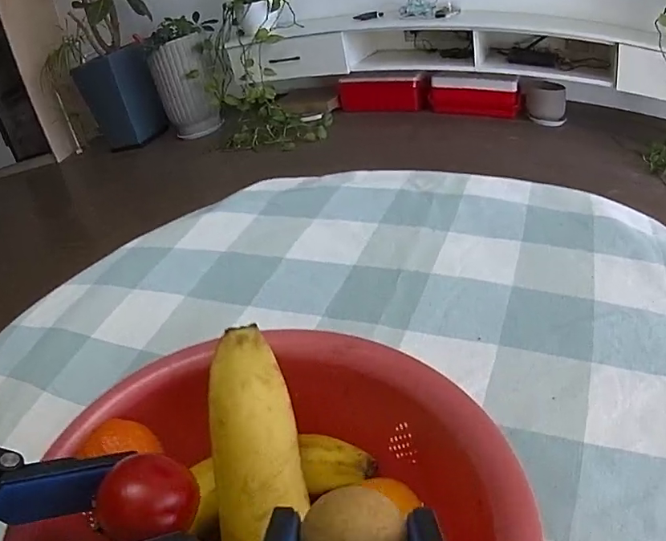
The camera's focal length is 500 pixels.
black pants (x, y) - no black pants in view
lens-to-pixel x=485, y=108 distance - 1809 millimetres
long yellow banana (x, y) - x=261, y=483
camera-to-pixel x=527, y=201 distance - 370 millimetres
